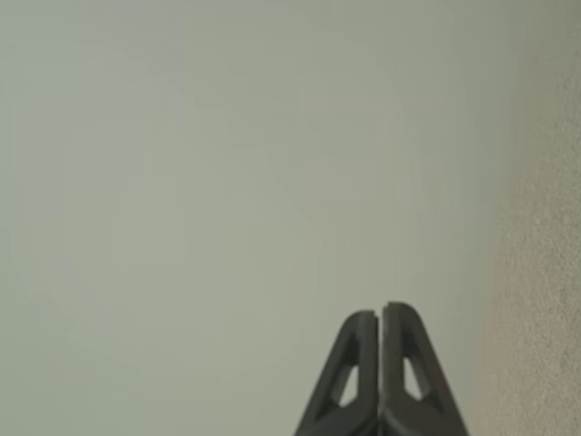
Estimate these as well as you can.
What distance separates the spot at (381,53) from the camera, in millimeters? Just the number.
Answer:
736
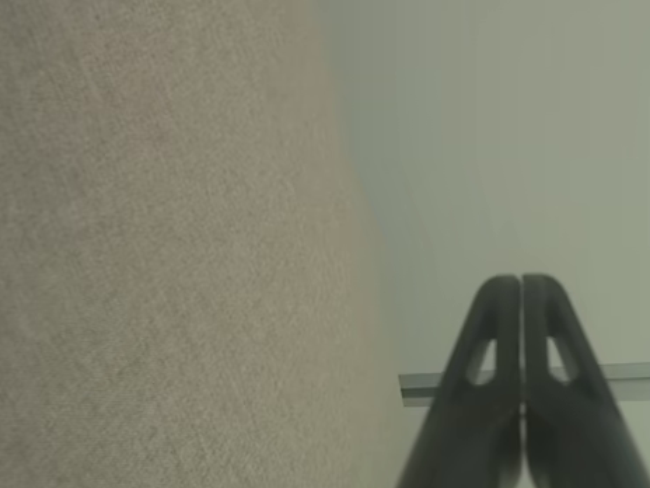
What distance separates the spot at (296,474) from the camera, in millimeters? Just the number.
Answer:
350
